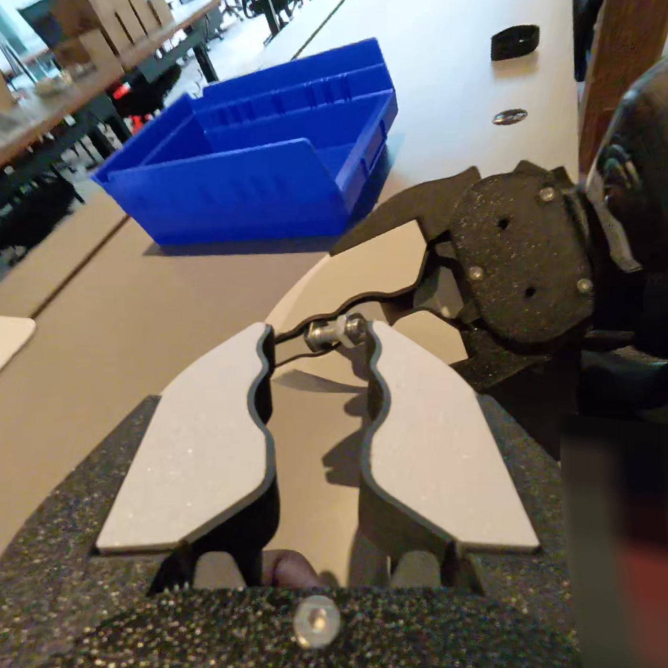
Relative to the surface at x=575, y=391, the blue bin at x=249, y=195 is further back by 15.8 cm.
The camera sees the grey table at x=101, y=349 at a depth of 39.5 cm.
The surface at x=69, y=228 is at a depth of 64.3 cm.
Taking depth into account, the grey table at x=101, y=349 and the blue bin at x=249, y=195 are 22.1 cm apart.
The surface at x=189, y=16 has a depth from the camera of 233.1 cm.
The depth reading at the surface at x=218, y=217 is 42.9 cm.
